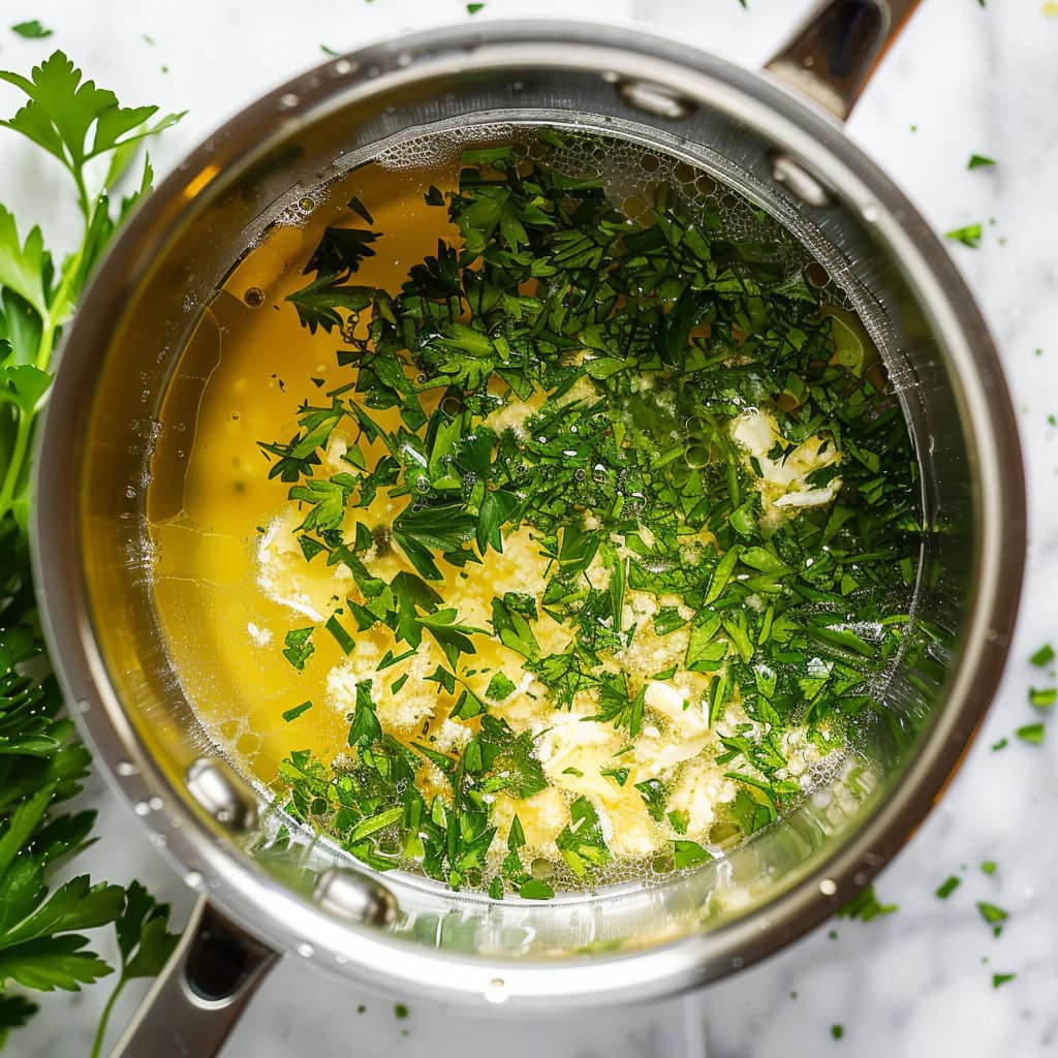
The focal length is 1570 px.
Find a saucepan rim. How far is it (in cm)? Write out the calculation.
Pixel: (535, 975)
Opposite edges: (173, 857), (898, 198)
Span in pixels = √((898 − 173)² + (857 − 198)²) = 980 px
Actual span ≈ 16.2 cm
Distance = focal length × actual span ÷ span in pixels = 1570 × 16.2 ÷ 980 = 26.0 cm
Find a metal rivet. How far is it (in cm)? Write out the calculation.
Pixel: (354, 897)
Opposite edges: (316, 882), (396, 913)
Span in pixels = √((396 − 316)² + (913 − 882)²) = 86 px
Actual span ≈ 1.6 cm
Distance = focal length × actual span ÷ span in pixels = 1570 × 1.6 ÷ 86 = 29.2 cm
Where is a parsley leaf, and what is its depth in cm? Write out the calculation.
Pixel: (583, 839)
Opposite edges: (580, 797), (584, 875)
Span in pixels = √((584 − 580)² + (875 − 797)²) = 78 px
Actual span ≈ 1.5 cm
Distance = focal length × actual span ÷ span in pixels = 1570 × 1.5 ÷ 78 = 30.2 cm
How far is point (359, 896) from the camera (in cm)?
28.7
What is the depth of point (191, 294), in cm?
28.6
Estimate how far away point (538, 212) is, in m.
0.287
